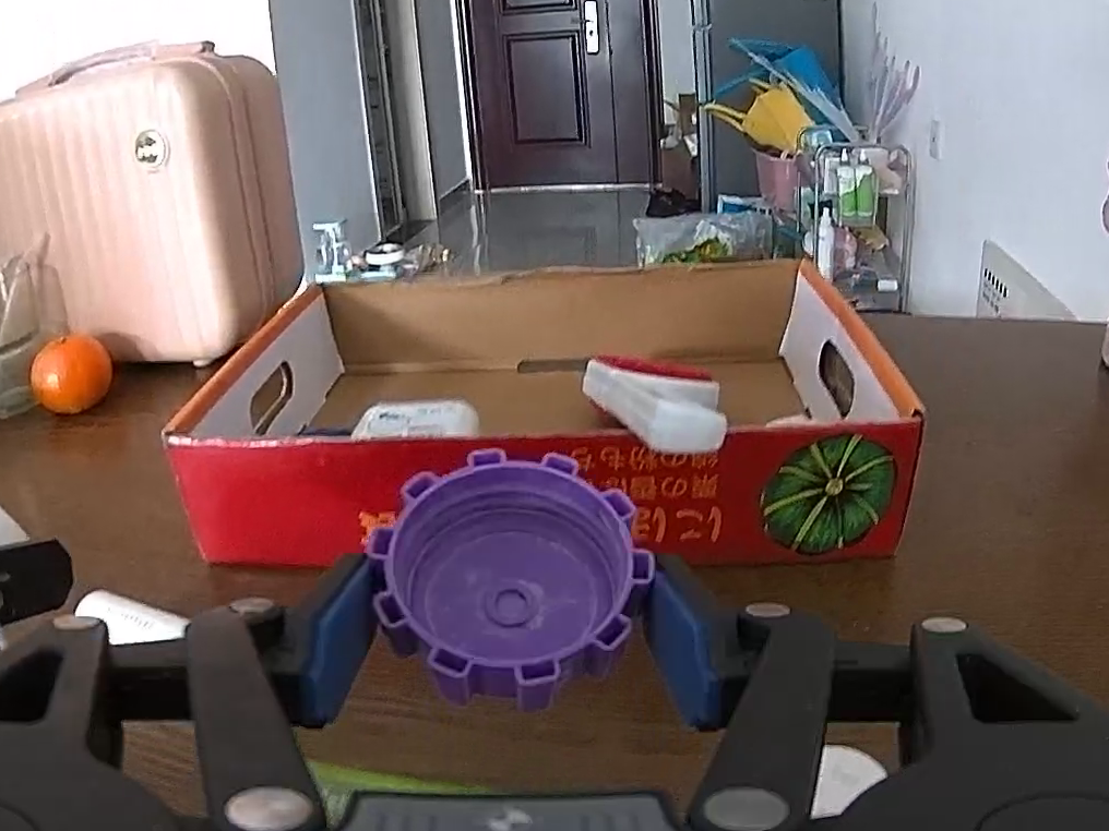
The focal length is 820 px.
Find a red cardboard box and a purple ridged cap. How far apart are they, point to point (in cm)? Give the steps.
Red cardboard box: at (814, 467), depth: about 31.1 cm
Purple ridged cap: at (511, 570), depth: about 14.6 cm
Difference across the image: about 12.2 cm
Depth difference = 31.1 - 14.6 = 16.5 cm
Total distance = sqrt(difference across the image^2 + depth difference^2) = sqrt(12.2^2 + 16.5^2) = 20.5 cm
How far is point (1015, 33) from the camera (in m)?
1.107
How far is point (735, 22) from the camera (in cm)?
271.6
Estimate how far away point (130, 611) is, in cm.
29.3
